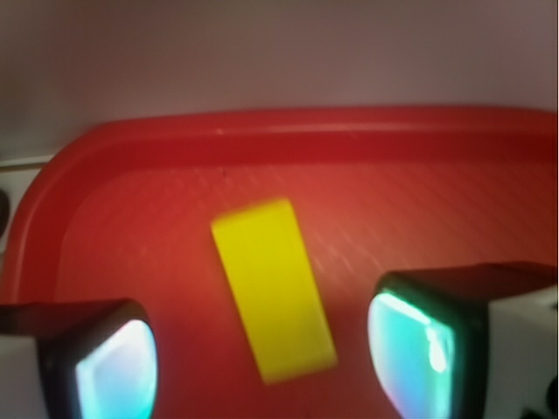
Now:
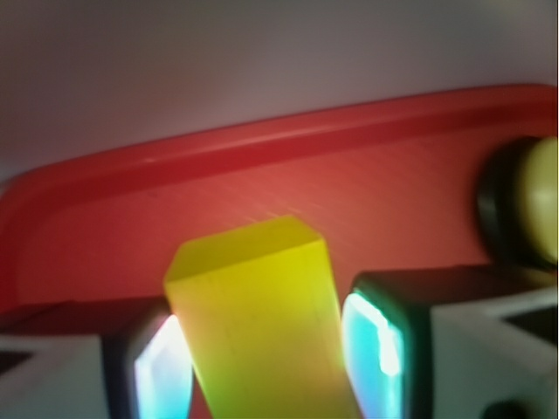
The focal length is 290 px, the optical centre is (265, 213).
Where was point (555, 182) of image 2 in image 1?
out of view
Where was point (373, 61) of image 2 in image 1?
[502, 77]
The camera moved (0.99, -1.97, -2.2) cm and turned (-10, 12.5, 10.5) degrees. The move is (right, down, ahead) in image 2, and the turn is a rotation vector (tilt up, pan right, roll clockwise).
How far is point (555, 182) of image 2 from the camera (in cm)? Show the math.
In image 1: out of view, so can't triangulate
Depth by eye ≈ 12.6 cm
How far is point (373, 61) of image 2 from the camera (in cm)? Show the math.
In image 1: (502, 77)
Lens distortion: too large to triangulate
Depth by eye ≈ 14.6 cm
